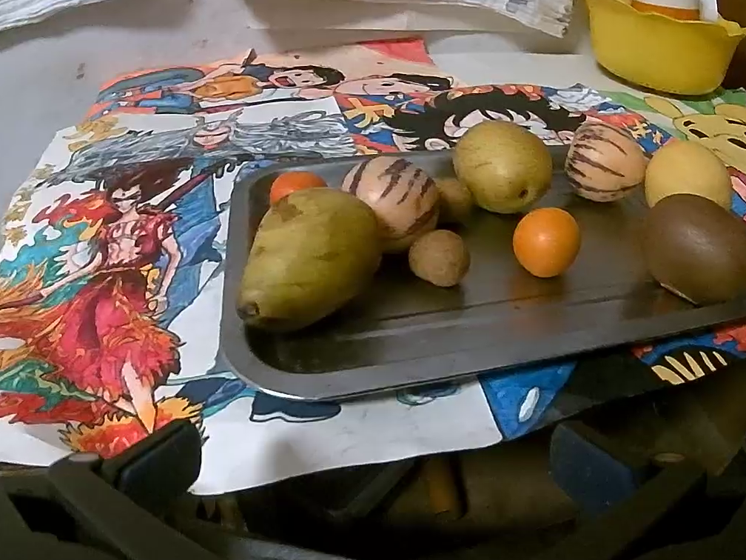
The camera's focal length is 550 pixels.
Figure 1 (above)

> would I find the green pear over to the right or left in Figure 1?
right
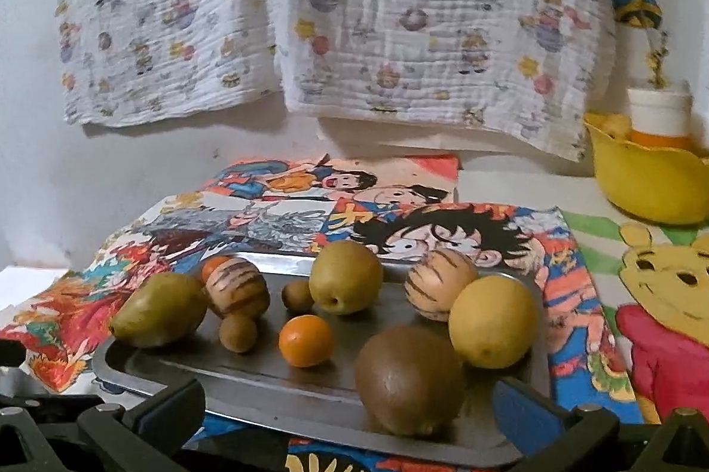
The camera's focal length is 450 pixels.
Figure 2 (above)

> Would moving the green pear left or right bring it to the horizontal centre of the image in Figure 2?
right
